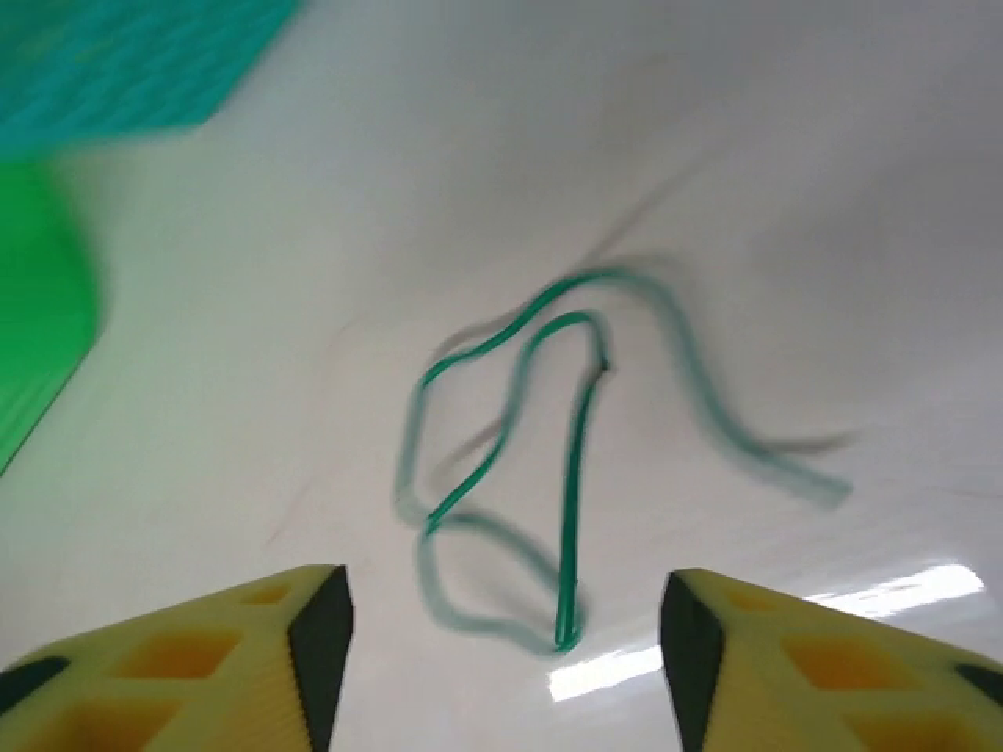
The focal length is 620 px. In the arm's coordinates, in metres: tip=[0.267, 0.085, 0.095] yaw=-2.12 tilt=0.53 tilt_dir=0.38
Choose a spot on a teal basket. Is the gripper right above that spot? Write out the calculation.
Teal basket: pixel (91, 69)
Going straight down, the gripper lands at: (637, 456)
Offset right in the picture ≈ -0.121 m
Offset up in the picture ≈ 0.097 m
Picture right, in the arm's axes = (cos(yaw), sin(yaw)) = (cos(-2.12), sin(-2.12)) = (-0.522, -0.853)
Picture up, in the arm's axes = (-sin(yaw), cos(yaw)) = (0.853, -0.522)
Move = offset right × picture right + offset up × picture up = -0.121 × (-0.522, -0.853) + 0.097 × (0.853, -0.522) = (0.146, 0.053) m
Goal = tip + move = (0.267, 0.085) + (0.146, 0.053) = (0.413, 0.138) m
Length of the move = √(0.146² + 0.053²) = 0.155 m
Lined up (within 0.02 m)? 0.155 ≥ 0.02, so no
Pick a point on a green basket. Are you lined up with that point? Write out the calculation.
Green basket: pixel (47, 281)
Going straight down, the gripper lands at: (637, 456)
Offset right in the picture ≈ -0.221 m
Offset up in the picture ≈ 0.047 m
Picture right, in the arm's axes = (cos(yaw), sin(yaw)) = (cos(-2.12), sin(-2.12)) = (-0.522, -0.853)
Picture up, in the arm's axes = (-sin(yaw), cos(yaw)) = (0.853, -0.522)
Move = offset right × picture right + offset up × picture up = -0.221 × (-0.522, -0.853) + 0.047 × (0.853, -0.522) = (0.155, 0.164) m
Goal = tip + move = (0.267, 0.085) + (0.155, 0.164) = (0.422, 0.249) m
Length of the move = √(0.155² + 0.164²) = 0.226 m
Lined up (within 0.02 m)? 0.226 ≥ 0.02, so no
